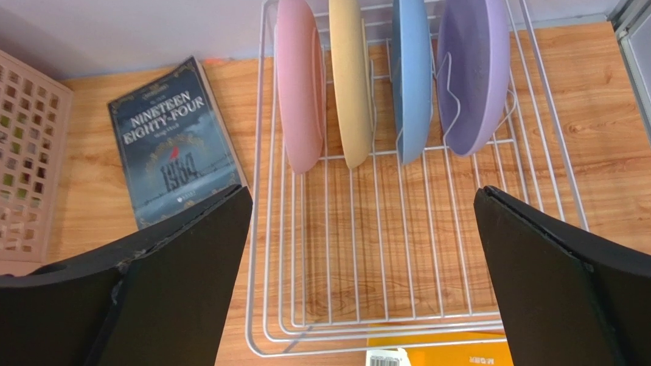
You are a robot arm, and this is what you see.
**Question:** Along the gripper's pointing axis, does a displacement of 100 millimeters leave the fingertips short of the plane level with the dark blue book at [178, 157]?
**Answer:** Yes

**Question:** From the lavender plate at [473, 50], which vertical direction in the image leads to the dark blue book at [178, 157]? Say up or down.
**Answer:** Down

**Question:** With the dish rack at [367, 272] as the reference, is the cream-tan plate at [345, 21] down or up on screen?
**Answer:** Up

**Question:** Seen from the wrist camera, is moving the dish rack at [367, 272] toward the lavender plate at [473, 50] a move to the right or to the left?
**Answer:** Right

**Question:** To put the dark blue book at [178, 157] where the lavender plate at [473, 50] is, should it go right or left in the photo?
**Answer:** Right

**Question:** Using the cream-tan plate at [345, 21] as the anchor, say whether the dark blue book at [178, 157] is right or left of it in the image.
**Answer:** Left

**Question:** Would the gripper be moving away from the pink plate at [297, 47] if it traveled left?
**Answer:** No

